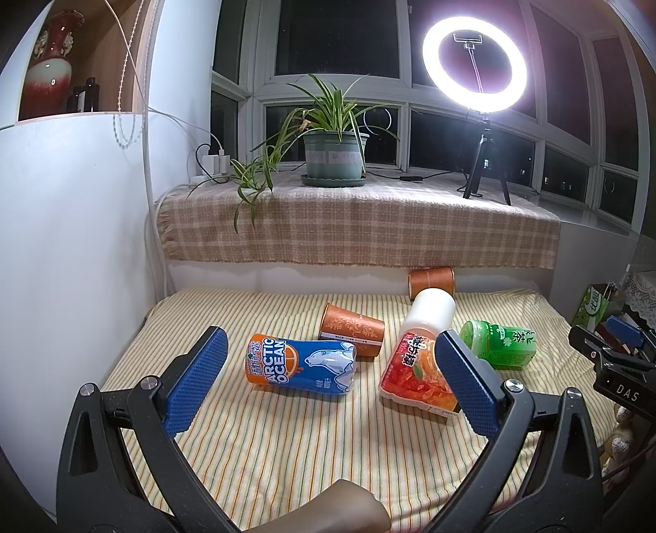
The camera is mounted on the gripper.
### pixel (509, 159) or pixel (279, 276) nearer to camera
pixel (279, 276)

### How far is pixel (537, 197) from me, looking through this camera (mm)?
1094

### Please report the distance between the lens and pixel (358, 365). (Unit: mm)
325

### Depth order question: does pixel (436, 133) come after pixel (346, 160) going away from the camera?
yes

